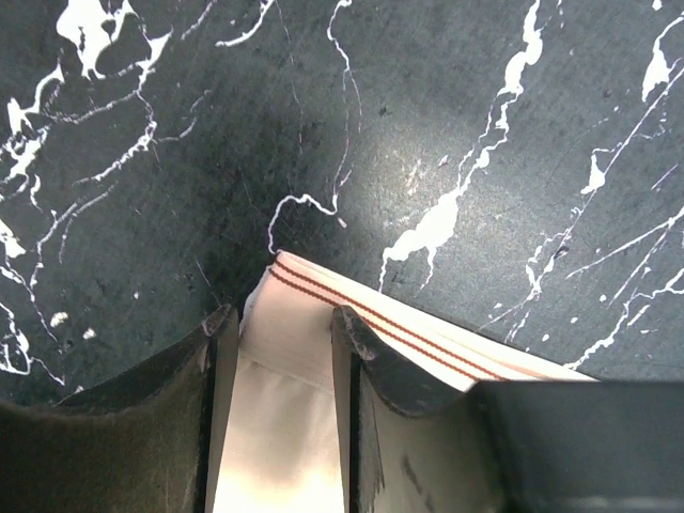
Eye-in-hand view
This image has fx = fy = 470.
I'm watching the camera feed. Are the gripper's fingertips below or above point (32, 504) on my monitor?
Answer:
Above.
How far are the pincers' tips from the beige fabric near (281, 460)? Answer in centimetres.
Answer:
5.5 centimetres.
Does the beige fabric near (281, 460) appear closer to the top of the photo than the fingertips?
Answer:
No.
